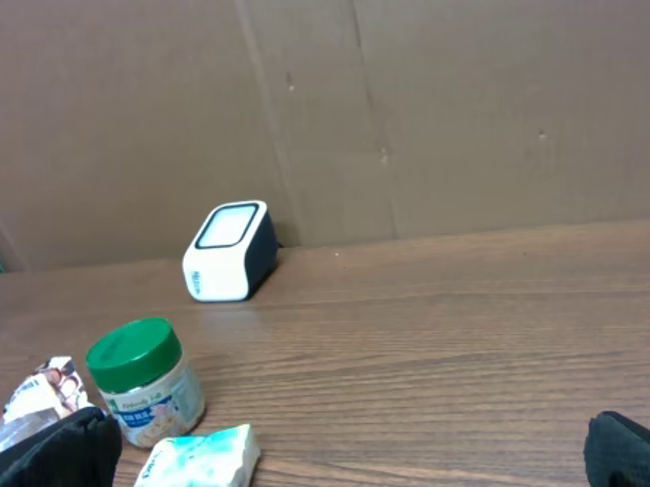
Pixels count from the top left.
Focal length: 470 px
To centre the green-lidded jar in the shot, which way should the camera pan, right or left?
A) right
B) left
B
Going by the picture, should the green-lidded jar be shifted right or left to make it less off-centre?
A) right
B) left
A
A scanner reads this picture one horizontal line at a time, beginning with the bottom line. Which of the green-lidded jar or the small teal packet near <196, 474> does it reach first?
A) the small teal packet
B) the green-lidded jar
A
